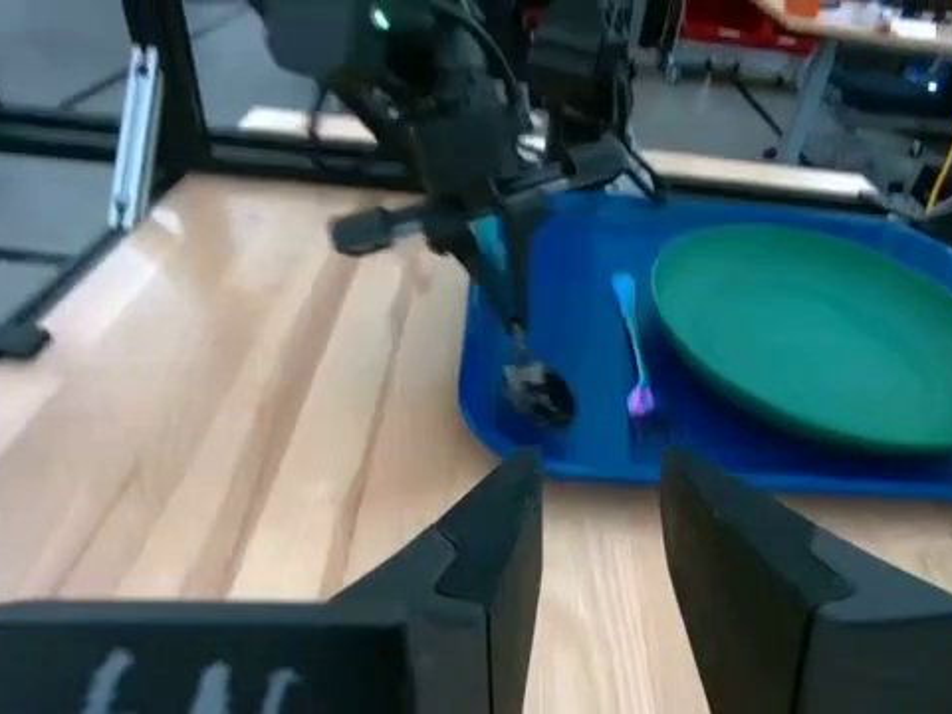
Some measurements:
Prompt: What advance is still needed to bring the fingertips level with the fork located at x=641, y=371? Roughly is fine. Reply in plain English.
Response: Around 30 centimeters to go.

Prompt: How far should you strafe to line up with the fork located at x=641, y=371? Roughly is fine. Reply in plain English.
Response: Approximately 6 centimeters to the right.

